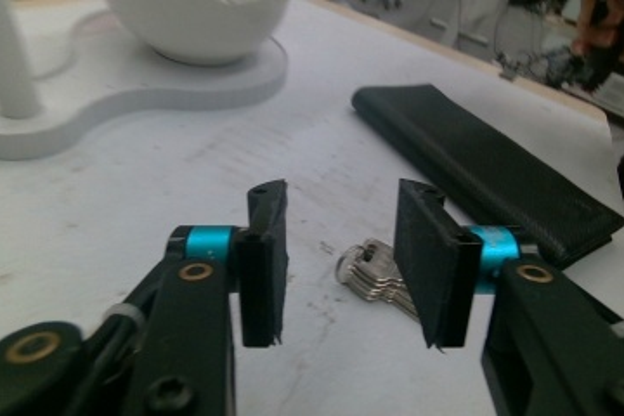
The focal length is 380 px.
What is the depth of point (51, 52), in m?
0.26
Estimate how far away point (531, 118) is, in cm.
38.2
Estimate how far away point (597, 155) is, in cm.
35.3
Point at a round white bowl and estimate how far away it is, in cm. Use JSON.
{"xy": [201, 32], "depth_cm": 24.9}
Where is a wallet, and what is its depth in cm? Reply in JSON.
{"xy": [507, 188], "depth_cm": 23.6}
